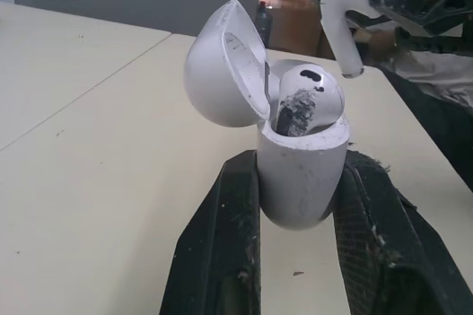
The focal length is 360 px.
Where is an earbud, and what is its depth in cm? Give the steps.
Location: (312, 102)
Edges: (279, 98), (343, 104)
Size in pixels = sqrt((343 - 279)^2 + (104 - 98)^2) = 64 px
Real size ≈ 1.4 cm
Distance from the camera = focal length * real size / size in pixels = 360 * 1.4 / 64 = 7.9 cm
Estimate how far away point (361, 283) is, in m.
0.068
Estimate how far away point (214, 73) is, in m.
0.069
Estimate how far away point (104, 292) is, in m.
0.177
